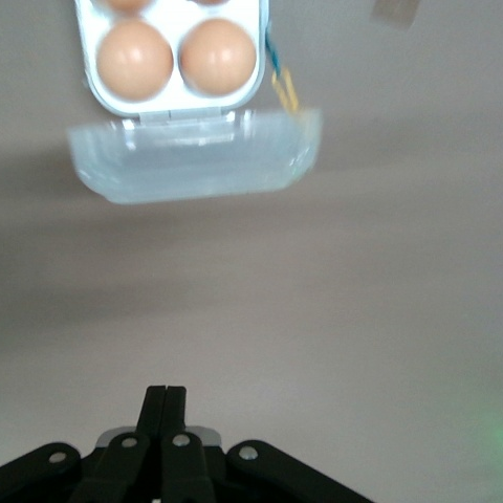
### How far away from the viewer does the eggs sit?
21.2 centimetres

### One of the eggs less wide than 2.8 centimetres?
no

